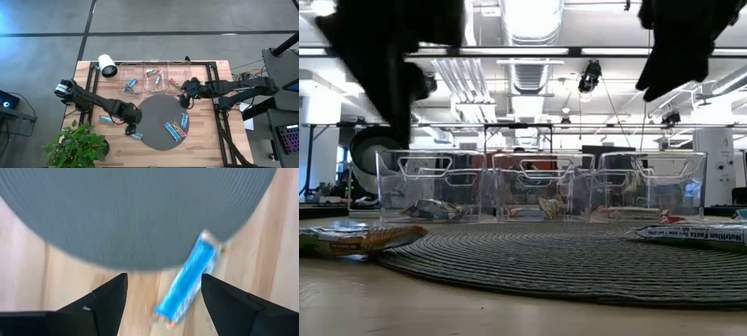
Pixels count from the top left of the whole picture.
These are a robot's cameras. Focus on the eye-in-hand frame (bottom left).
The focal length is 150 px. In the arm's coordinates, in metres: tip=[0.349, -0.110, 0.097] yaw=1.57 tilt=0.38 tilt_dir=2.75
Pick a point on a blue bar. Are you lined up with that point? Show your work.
Blue bar: pixel (187, 282)
Where the gripper would land: (148, 268)
Gap right in the image: about 0.049 m
Gap up in the image: about -0.019 m
Image right, in the arm's axes = (cos(yaw), sin(yaw)) = (cos(1.57), sin(1.57)) = (0.001, 1.000)
Image up, in the arm's axes = (-sin(yaw), cos(yaw)) = (-1.000, 0.001)
Move = gap right * image right + gap up * image up = 0.049 * (0.001, 1.000) + (-0.019) * (-1.000, 0.001) = (0.019, 0.049) m
Target = tip + move = (0.349, -0.110) + (0.019, 0.049) = (0.368, -0.061) m
Distance to move = sqrt(0.019^2 + 0.049^2) = 0.053 m
Lined up (within 0.02 m)? 0.053 >= 0.02, so no
